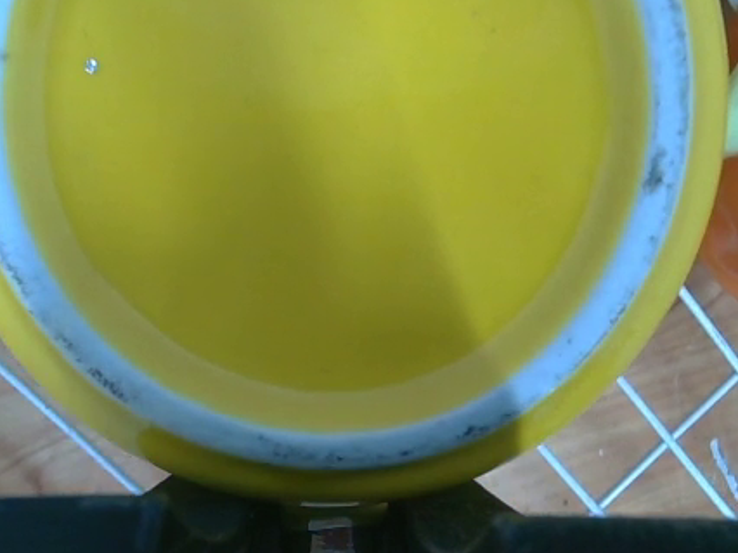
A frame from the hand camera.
Find the depth of the point at 177,331.
A. 7 centimetres
B. 13 centimetres
A. 7 centimetres
Looking at this photo, what's the depth of the point at 439,487?
A. 2 centimetres
B. 1 centimetre
C. 8 centimetres
D. 4 centimetres
C. 8 centimetres
Quick one: the point at 681,37 or the point at 99,510, which is farther out from the camera?
A. the point at 99,510
B. the point at 681,37
B. the point at 681,37
